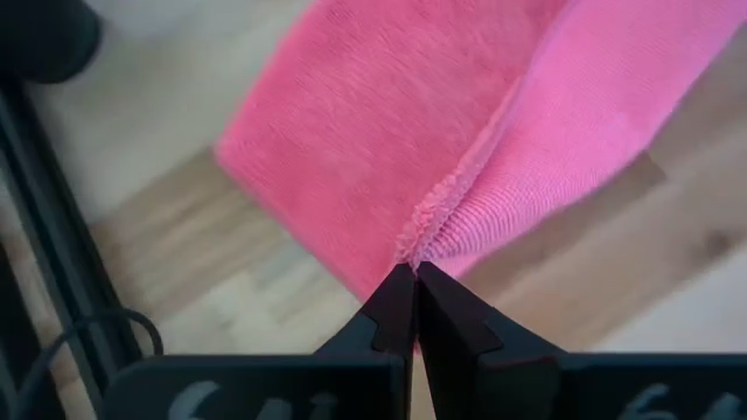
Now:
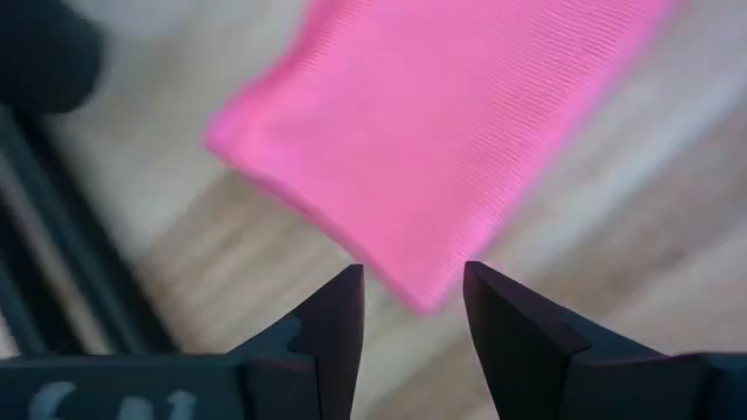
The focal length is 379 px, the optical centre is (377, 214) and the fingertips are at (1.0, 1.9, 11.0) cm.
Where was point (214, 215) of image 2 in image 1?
[178, 189]
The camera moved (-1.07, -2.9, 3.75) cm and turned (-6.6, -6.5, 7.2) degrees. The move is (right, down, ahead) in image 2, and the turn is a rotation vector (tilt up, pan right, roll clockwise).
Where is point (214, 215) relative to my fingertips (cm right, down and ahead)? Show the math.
Same point in image 1: (178, 189)
Lens distortion: small
Without the rotation = (178, 189) rotated by (6.6, 6.5, -7.2) degrees = (224, 169)
Parallax in y = 169 - 215 = -46 px
Pixels from centre = 169 - 214 = -45 px
Depth = (focal length * move down - pixels from centre * move ahead) / parallax = (379 * (-2.9) - (-45) * 3.75) / (-46) = (-1099.1 - (-168.75)) / (-46) = -930.35 / (-46) = 20.2 cm
Right of the camera = (x - centre x) * depth / focal length = (214 - 377) * 20.2 / 379 = -8.7 cm
Down from the camera = (y - centre y) * depth / focal length = (215 - 214) * 20.2 / 379 = 0.1 cm
From the fingertips = (right, down, depth) - fingertips = (-8.7, 0.1, 20.2) - (1.0, 1.9, 11.0) = (-9.7, -1.8, 9.2) cm
Between the fingers? no
